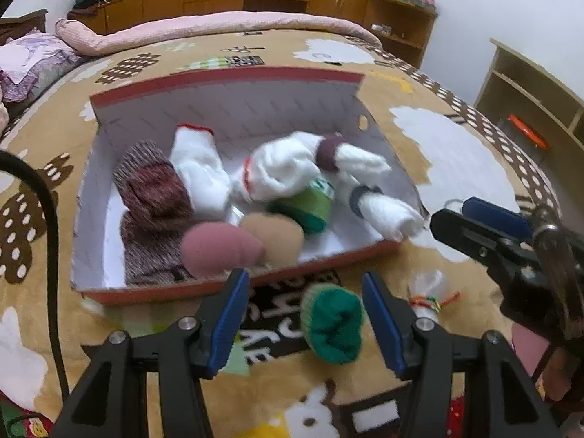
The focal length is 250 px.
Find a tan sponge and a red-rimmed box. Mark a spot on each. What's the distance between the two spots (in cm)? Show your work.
Tan sponge: at (273, 233), depth ≈ 17.0 cm
Red-rimmed box: at (233, 75), depth ≈ 19.5 cm
Offset in the image plane ≈ 14.4 cm
Depth offset = 19.5 − 17.0 = 2.5 cm
Total distance = √(offset in the image plane² + depth offset²) = √(14.4² + 2.5²) = 14.6 cm
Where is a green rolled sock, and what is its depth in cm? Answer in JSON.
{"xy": [333, 322], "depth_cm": 13.2}
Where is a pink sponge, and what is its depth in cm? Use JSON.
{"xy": [216, 250], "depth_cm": 14.1}
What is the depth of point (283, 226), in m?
0.174
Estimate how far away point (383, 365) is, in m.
0.164
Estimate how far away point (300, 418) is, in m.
0.134
